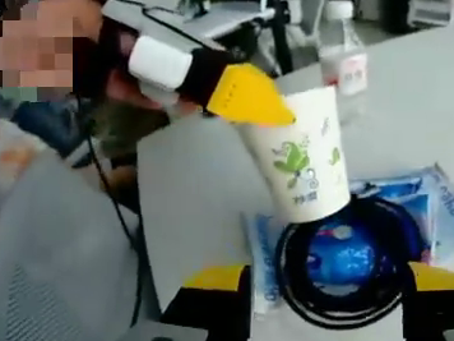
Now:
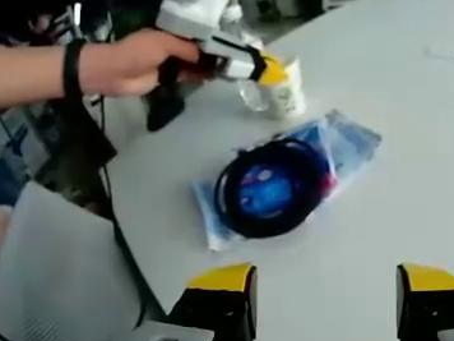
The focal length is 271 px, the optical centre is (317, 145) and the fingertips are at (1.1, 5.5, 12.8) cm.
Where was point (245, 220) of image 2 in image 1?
[308, 290]
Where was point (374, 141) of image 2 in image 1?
out of view
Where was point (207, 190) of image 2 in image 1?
[263, 230]
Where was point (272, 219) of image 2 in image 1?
[344, 297]
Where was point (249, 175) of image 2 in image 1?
[322, 229]
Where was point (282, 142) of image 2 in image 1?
[372, 199]
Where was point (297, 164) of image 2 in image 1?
[387, 232]
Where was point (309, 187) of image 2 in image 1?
[398, 265]
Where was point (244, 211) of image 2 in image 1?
[308, 276]
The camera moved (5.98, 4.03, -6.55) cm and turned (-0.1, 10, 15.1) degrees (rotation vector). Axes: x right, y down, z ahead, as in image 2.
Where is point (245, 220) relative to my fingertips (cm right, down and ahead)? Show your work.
Same point in image 1: (308, 290)
Lens distortion: too large to triangulate
Depth by eye ≈ 25.1 cm
Right of the camera ≈ -7.0 cm
Down from the camera ≈ 7.3 cm
From the fingertips = (right, down, depth) − fingertips = (-7.0, 7.3, 25.1) − (1.1, 5.5, 12.8) = (-8.1, 1.8, 12.3) cm
Between the fingers? no
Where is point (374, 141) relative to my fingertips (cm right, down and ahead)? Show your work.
Same point in image 1: out of view, so can't triangulate
Depth by eye ≈ 29.1 cm
Right of the camera = (x − centre x) × depth ÷ focal length = (374 − 317) × 29.1 ÷ 271 = 6.1 cm
Down from the camera = (y − centre y) × depth ÷ focal length = (141 − 145) × 29.1 ÷ 271 = -0.4 cm
From the fingertips = (right, down, depth) − fingertips = (6.1, -0.4, 29.1) − (1.1, 5.5, 12.8) = (5.0, -5.9, 16.3) cm
Between the fingers? no
